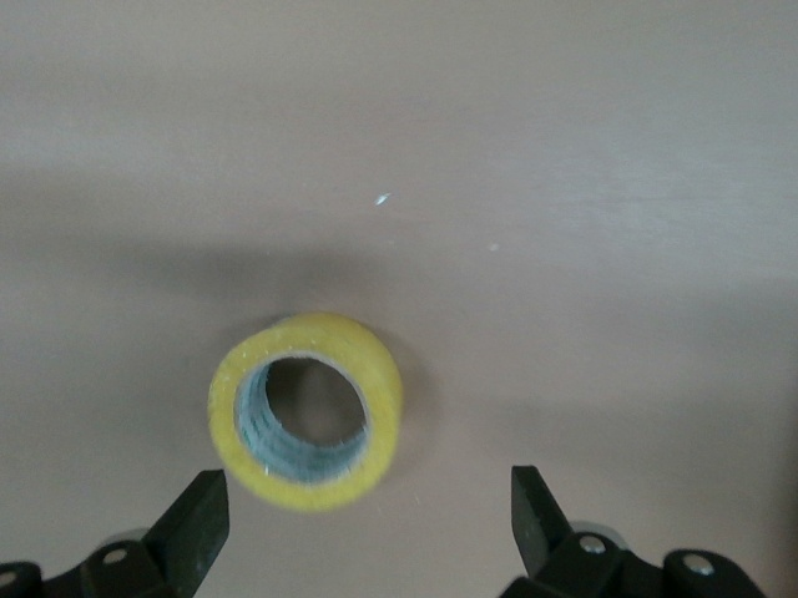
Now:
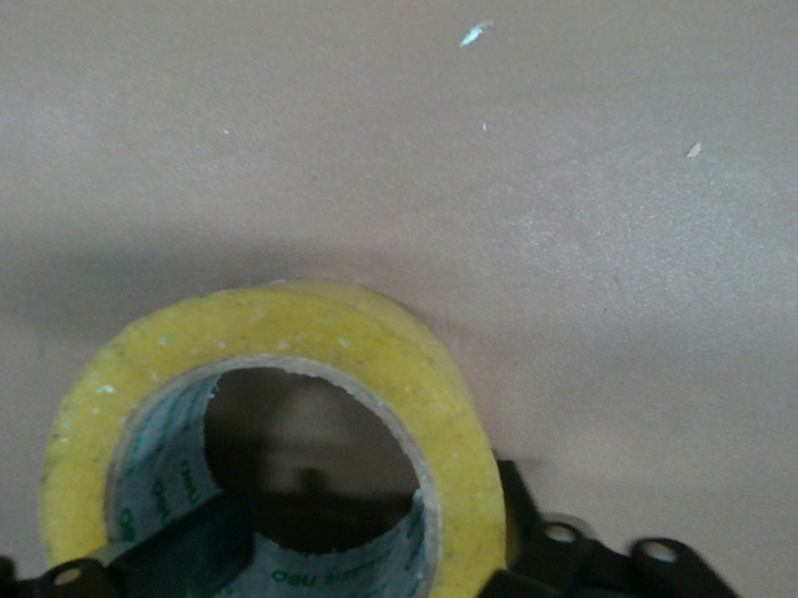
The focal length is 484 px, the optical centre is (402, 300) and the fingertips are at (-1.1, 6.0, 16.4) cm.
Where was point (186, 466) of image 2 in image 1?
[261, 409]
